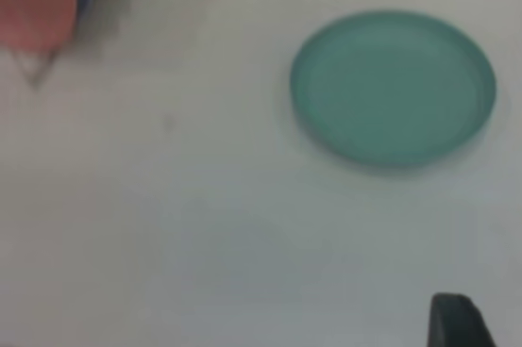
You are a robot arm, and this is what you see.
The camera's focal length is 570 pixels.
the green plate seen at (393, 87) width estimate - 201 millimetres
